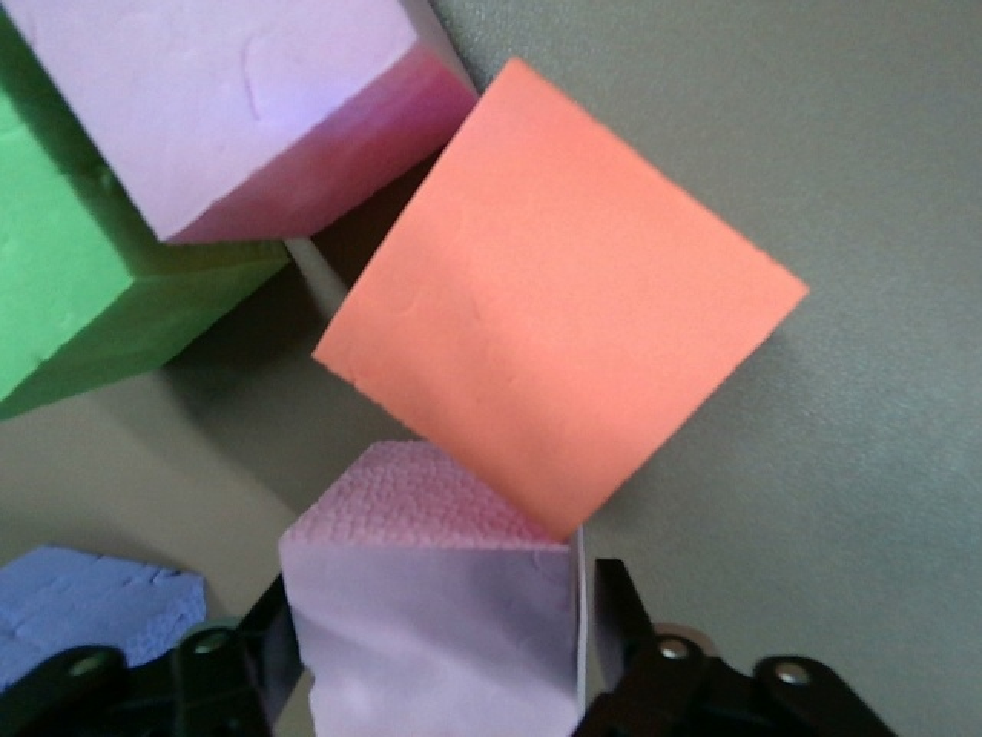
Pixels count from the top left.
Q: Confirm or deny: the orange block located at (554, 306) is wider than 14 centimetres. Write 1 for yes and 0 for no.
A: 0
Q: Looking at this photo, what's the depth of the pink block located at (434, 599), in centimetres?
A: 11.7 centimetres
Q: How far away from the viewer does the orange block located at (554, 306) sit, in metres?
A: 0.098 metres
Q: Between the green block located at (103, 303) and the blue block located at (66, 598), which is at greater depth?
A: The blue block
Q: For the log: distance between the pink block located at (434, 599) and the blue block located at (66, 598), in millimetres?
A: 144 millimetres
